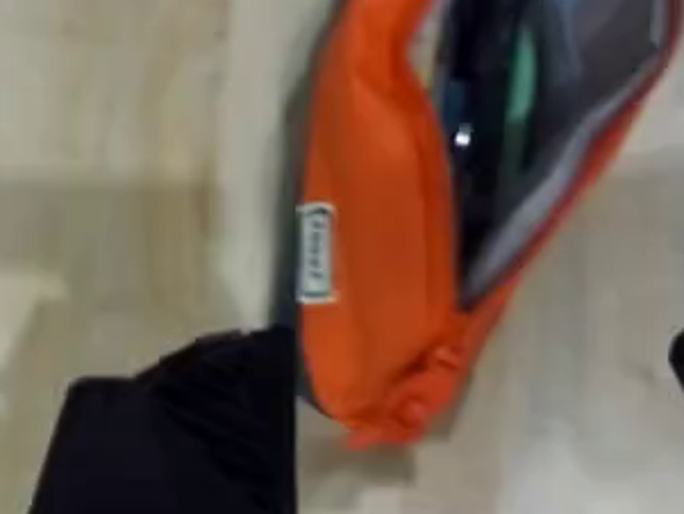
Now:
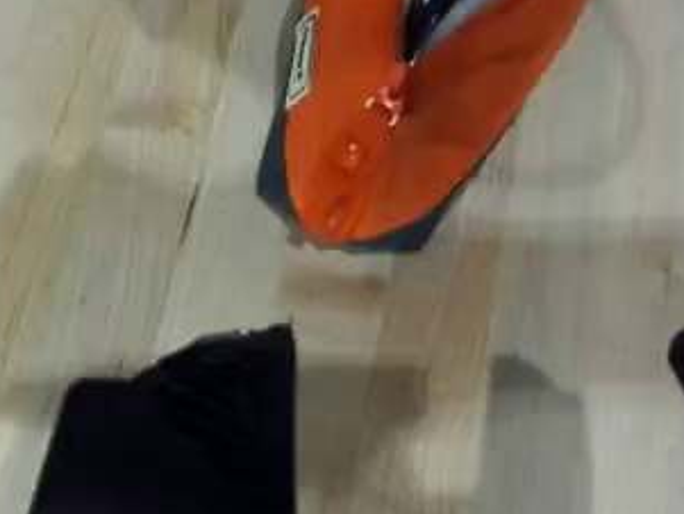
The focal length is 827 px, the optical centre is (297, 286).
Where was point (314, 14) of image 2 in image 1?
[326, 210]
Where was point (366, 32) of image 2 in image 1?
[413, 274]
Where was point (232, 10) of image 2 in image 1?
[206, 161]
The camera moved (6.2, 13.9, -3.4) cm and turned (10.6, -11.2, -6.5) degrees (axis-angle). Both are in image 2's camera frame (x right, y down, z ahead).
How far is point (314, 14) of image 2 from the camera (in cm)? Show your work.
Same point in image 1: (326, 210)
Lens distortion: small
With the camera's turn undone = (326, 210) rotated by (-10.6, 11.2, 6.5) degrees = (491, 377)
Disparity in y = 377 - 14 = 363 px
Pixels from centre = 377 - 286 = 91 px
Depth = (focal length × move down - pixels from centre × move ahead) / disparity = (827 × 13.9 - 91 × (-3.4)) / 363 = (11495.3 - (-309.4)) / 363 = 11804.7 / 363 = 32.5 cm
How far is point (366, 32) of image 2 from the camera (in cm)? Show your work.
Same point in image 1: (413, 274)
Lens distortion: small
With the camera's turn undone = (413, 274) rotated by (-10.6, 11.2, 6.5) degrees = (580, 456)
Disparity in y = 456 - 32 = 424 px
Pixels from centre = 456 - 286 = 170 px
Depth = (focal length × move down - pixels from centre × move ahead) / disparity = (827 × 13.9 - 170 × (-3.4)) / 424 = (11495.3 - (-578)) / 424 = 12073.3 / 424 = 28.5 cm
